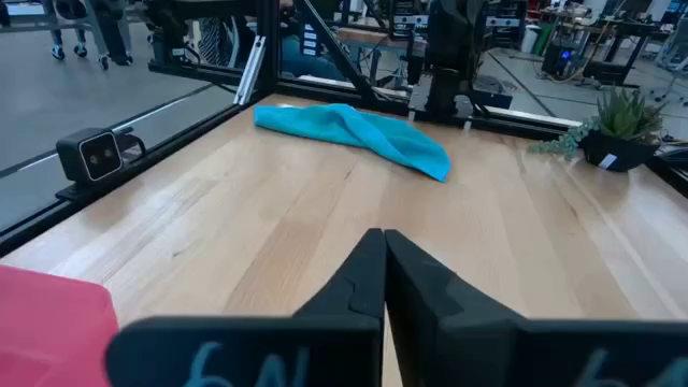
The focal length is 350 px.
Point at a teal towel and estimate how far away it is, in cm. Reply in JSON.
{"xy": [330, 123], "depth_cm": 55.2}
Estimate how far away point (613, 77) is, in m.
4.209
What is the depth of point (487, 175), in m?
0.497
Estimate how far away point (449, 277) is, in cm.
7.5
